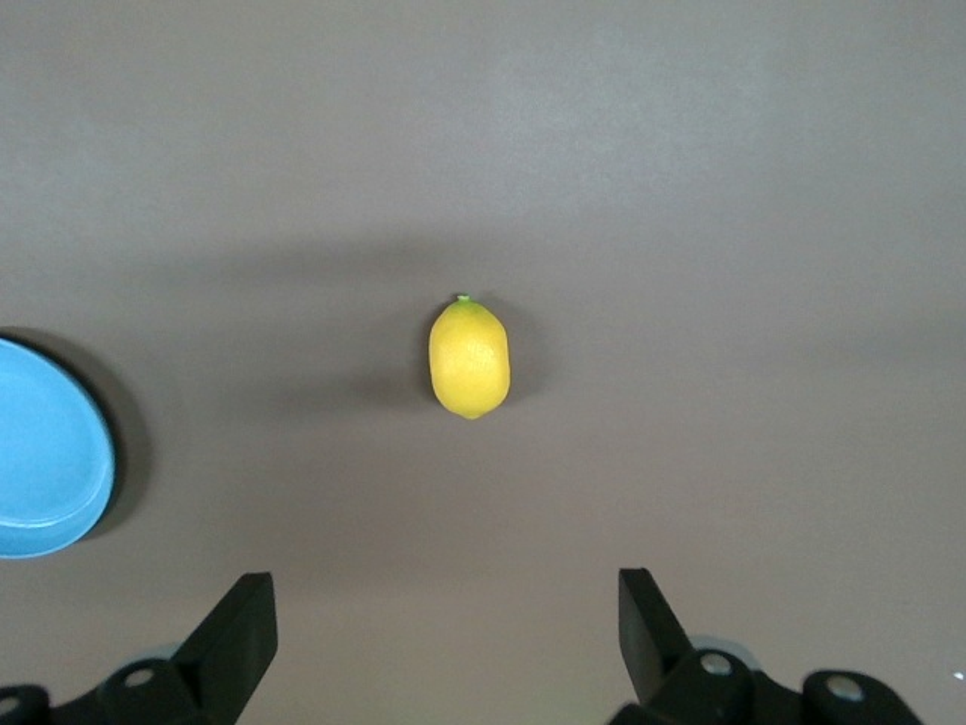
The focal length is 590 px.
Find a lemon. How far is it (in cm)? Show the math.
Position in the image: (468, 336)
Edges: (469, 296), (469, 419)
Size in the image = 419 - 296 = 123 px
Actual size ≈ 9.1 cm
Depth = focal length · actual size / size in the image = 590 · 9.1 / 123 = 43.7 cm
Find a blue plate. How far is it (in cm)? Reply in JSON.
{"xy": [55, 437], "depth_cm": 48.3}
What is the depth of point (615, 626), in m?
0.548
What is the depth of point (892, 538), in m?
0.519
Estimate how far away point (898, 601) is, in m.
0.538
